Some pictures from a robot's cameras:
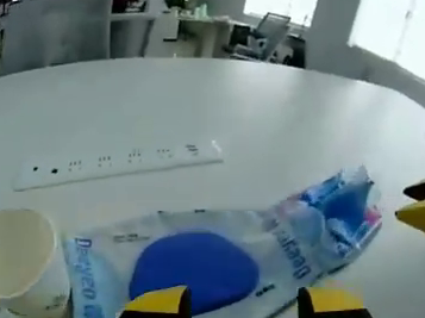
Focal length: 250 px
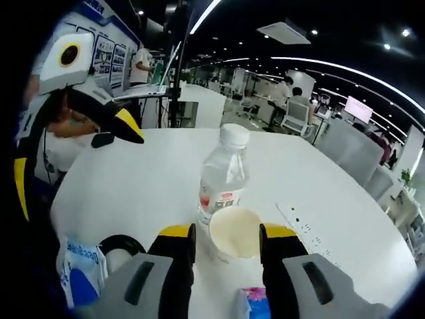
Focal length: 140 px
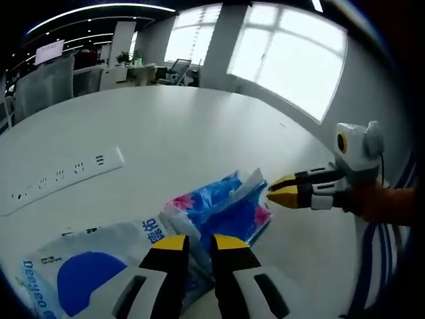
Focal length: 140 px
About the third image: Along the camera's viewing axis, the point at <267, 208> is 204 millimetres out.
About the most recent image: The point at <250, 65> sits 1826 millimetres from the camera.
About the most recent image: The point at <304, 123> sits 1544 millimetres from the camera.
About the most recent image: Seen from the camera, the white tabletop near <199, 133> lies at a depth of 317 millimetres.
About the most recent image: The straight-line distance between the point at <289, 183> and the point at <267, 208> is 56 millimetres.
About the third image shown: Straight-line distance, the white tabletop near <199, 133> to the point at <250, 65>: 2352 millimetres.
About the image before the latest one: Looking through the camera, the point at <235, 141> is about 153 millimetres away.
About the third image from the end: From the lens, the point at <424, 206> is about 143 millimetres away.
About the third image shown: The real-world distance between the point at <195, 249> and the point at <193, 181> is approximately 109 millimetres.
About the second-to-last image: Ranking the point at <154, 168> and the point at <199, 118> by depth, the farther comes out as the point at <199, 118>.
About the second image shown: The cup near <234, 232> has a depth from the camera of 153 millimetres.
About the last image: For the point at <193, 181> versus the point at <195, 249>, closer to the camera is the point at <195, 249>.
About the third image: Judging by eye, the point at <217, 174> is 237 millimetres from the camera.
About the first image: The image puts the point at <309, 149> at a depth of 383 millimetres.
